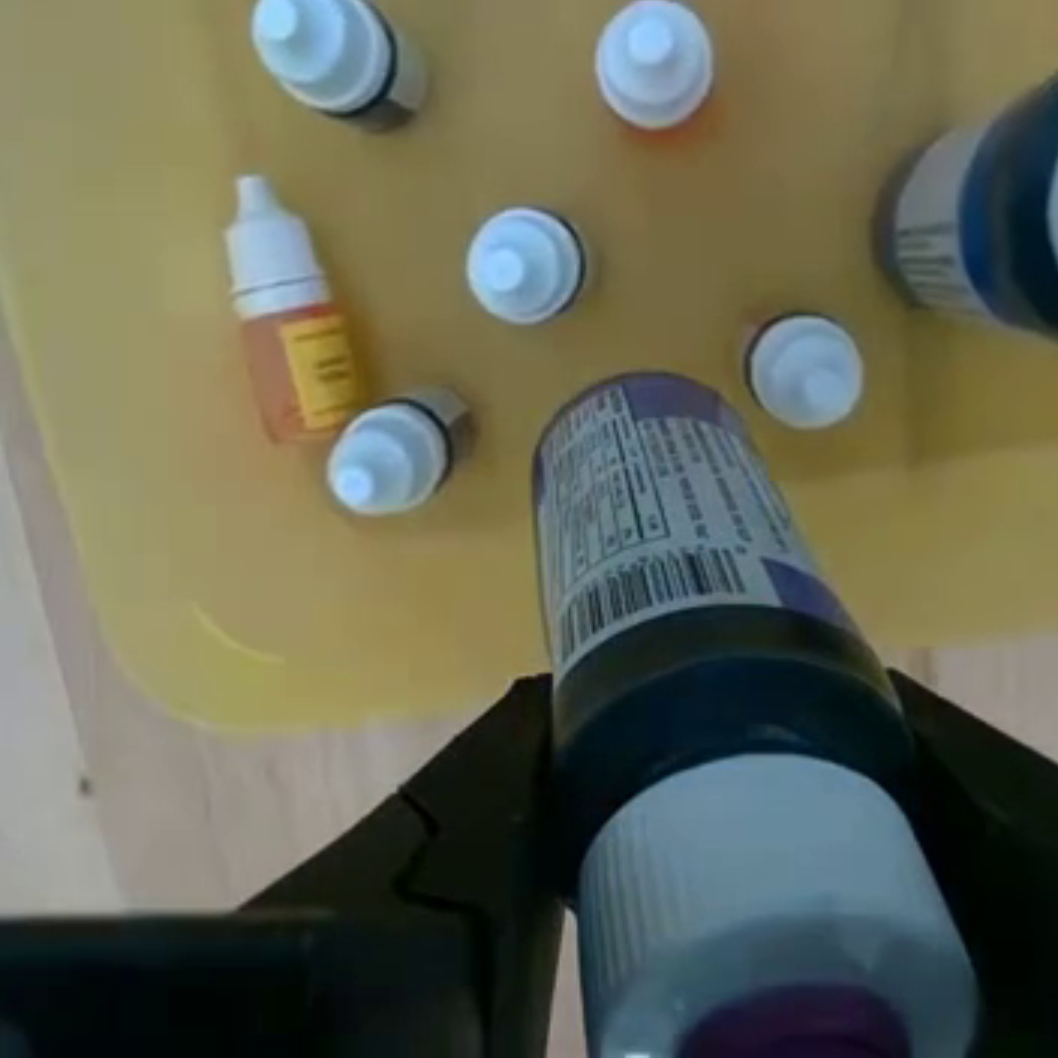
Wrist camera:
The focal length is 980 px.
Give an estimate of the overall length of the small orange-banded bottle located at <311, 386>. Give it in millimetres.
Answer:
about 49 millimetres
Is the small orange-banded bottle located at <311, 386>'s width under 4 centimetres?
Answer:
yes
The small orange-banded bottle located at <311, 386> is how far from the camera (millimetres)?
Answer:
about 185 millimetres
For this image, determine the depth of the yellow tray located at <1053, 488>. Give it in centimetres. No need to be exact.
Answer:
about 19 centimetres
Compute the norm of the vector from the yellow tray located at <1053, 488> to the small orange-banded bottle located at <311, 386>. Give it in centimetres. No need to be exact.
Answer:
about 15 centimetres
